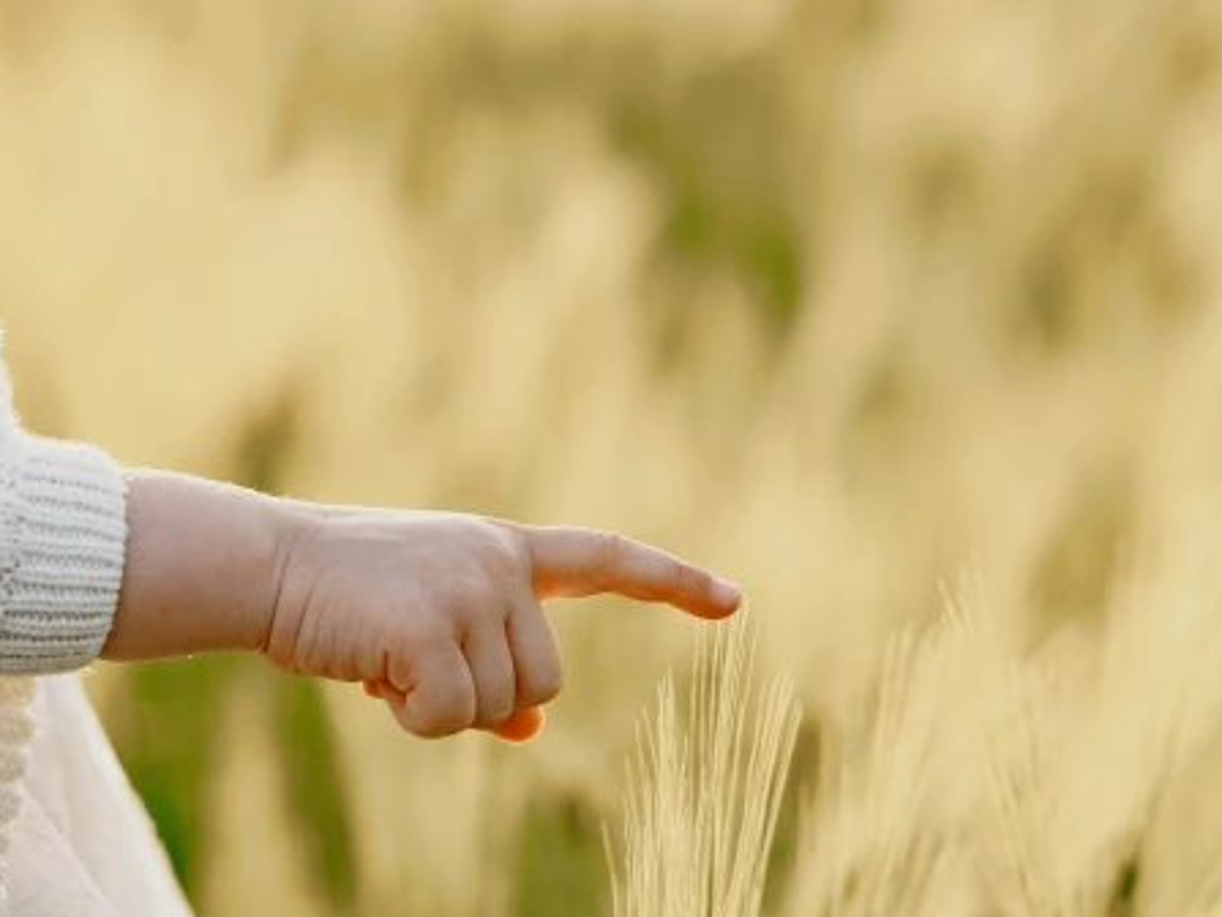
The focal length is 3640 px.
- estimated depth of the sleeve cuff: 1108 mm.
- the sleeve cuff span: 70 mm.
